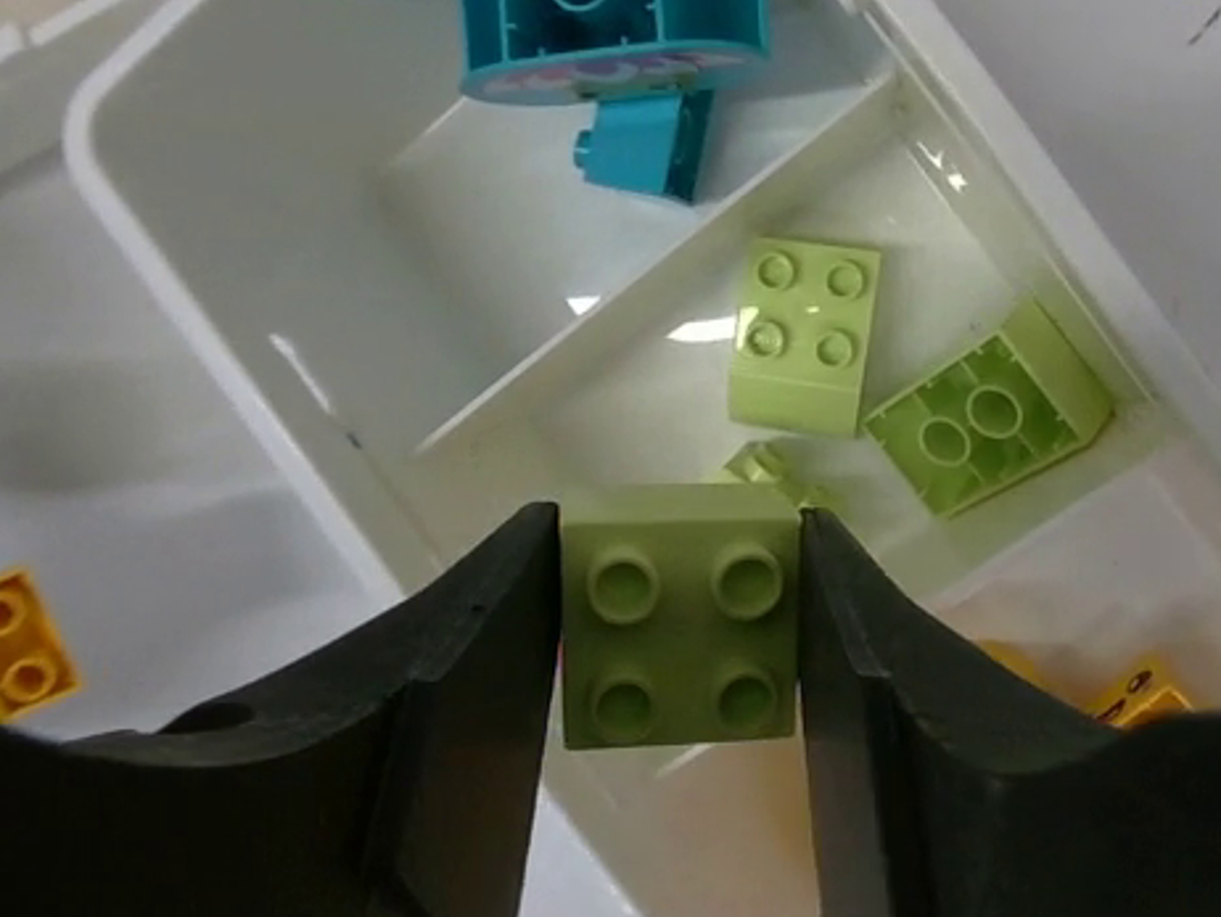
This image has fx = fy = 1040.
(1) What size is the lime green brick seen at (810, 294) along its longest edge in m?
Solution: 0.044
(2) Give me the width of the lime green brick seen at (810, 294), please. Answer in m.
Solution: 0.030
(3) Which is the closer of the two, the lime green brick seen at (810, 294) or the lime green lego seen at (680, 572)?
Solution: lime green lego
